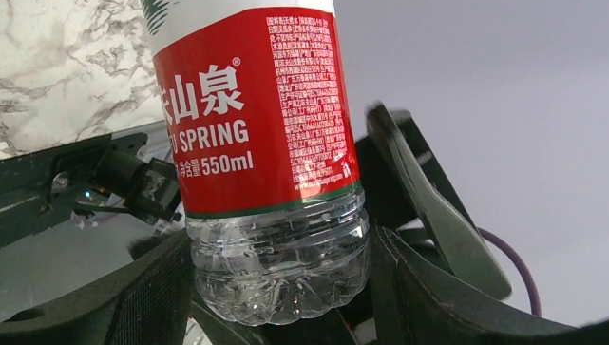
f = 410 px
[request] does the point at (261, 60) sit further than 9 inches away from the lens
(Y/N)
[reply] N
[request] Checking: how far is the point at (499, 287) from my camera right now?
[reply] I'd estimate 18.7 centimetres.
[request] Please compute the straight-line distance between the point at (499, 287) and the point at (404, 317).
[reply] ~12.1 centimetres
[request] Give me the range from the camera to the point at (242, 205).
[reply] It's roughly 11.1 centimetres from the lens.
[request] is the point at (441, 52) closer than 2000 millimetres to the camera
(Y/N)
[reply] Y
